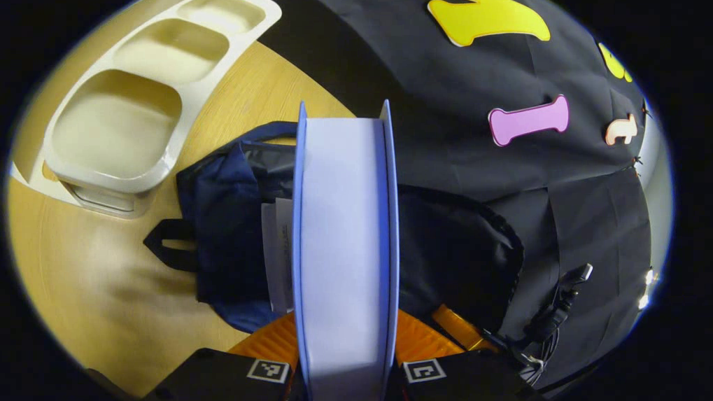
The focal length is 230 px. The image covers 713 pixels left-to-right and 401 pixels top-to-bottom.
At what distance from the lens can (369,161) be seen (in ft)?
0.333

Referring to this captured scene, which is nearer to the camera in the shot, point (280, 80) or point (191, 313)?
point (191, 313)

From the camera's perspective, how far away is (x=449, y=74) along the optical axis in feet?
1.291

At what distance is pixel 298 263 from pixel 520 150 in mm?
767

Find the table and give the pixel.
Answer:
[102, 294]

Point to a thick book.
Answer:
(344, 253)

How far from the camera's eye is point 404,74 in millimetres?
418

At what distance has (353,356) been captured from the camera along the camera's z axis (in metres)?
0.078

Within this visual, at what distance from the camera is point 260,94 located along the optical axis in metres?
0.318

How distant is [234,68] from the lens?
27.6 centimetres

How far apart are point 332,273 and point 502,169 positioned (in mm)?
815

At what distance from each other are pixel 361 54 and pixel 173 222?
47.6 centimetres

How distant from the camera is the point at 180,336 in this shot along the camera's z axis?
146 mm

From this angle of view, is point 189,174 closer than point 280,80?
Yes

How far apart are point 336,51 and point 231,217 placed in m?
0.421

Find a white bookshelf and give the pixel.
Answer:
(129,99)

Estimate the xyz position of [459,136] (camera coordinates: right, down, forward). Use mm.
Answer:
(305, -219, 583)

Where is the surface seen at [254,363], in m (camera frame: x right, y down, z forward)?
(-0.039, 0.072, 0.057)

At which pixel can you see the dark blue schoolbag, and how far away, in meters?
(227, 239), 0.224 meters

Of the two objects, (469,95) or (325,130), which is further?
(469,95)

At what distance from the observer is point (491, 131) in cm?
52.7
